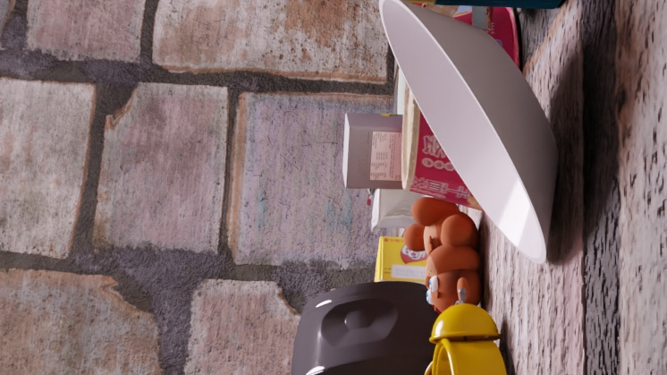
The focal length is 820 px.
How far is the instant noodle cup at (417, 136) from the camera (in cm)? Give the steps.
Edges: (474, 8), (422, 194)
Real size: about 15.6 cm
Size in pixels = sqrt((474 - 422)^2 + (194 - 8)^2) = 193 px
Distance from the camera = focal length * real size / size in pixels = 820 * 15.6 / 193 = 66.3 cm
